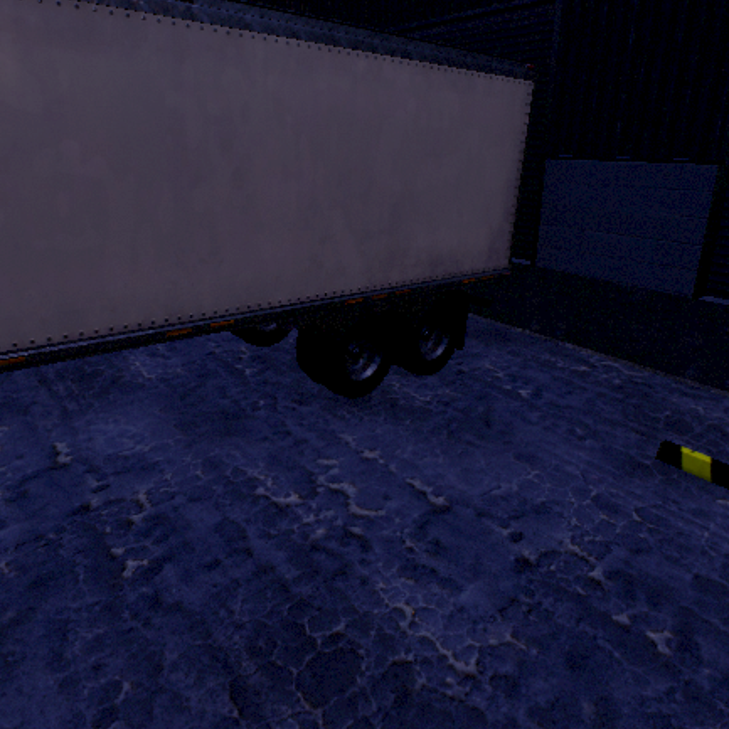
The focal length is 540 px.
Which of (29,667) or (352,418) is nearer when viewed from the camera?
(29,667)

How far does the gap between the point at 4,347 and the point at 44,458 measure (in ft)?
5.71

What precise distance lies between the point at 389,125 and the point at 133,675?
5184 mm

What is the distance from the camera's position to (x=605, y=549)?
184 inches

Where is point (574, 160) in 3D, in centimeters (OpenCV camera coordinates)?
(267, -267, 709)

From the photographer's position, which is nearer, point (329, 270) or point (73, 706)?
point (73, 706)

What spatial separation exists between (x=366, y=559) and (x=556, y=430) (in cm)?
302

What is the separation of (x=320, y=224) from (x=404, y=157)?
1.34 m

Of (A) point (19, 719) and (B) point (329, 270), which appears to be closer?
(A) point (19, 719)

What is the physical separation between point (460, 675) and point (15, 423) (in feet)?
16.2

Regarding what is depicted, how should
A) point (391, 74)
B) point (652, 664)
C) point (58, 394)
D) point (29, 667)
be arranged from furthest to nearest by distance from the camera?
point (58, 394), point (391, 74), point (652, 664), point (29, 667)

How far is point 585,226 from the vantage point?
7.29 metres

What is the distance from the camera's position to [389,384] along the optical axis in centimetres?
713

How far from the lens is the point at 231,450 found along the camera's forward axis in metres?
5.45

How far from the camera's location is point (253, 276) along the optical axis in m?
5.00

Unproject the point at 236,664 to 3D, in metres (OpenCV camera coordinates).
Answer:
(-0.79, 1.76, 3.40)

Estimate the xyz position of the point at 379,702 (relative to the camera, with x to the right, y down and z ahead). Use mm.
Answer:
(49, 1851, 3308)

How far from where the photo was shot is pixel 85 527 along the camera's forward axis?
14.0 ft

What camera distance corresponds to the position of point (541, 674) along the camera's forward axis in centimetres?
360

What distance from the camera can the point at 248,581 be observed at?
3969 millimetres

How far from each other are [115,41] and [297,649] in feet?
14.2

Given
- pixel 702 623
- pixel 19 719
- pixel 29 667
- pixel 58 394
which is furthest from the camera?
pixel 58 394

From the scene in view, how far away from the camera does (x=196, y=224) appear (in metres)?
4.42
